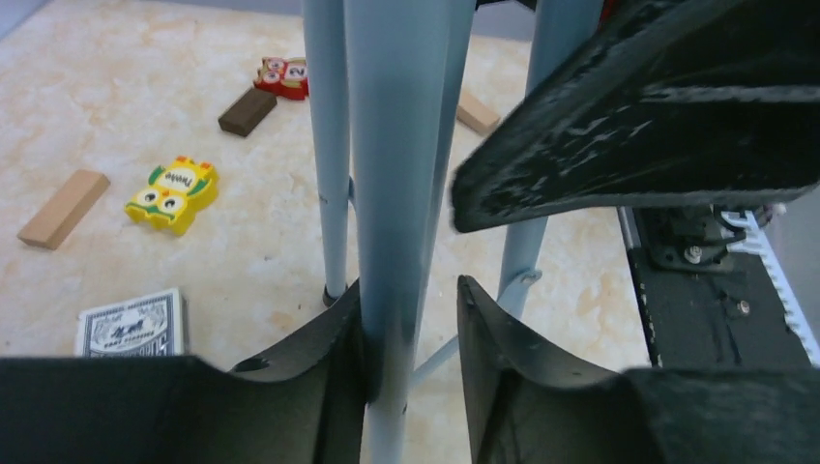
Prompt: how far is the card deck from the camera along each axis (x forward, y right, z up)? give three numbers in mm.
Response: (282, -195, -63)

